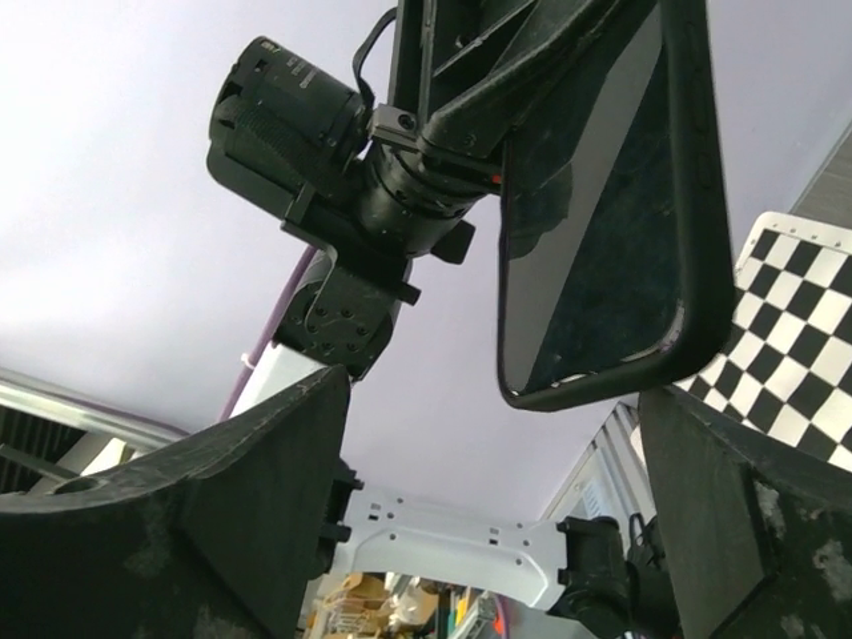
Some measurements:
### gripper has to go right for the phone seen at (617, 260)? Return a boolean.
true

